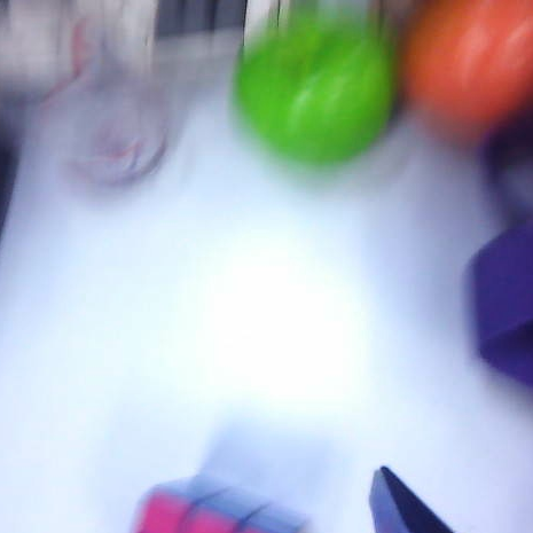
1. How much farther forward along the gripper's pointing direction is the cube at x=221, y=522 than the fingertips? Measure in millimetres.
57 millimetres
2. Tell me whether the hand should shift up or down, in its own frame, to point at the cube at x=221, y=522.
down
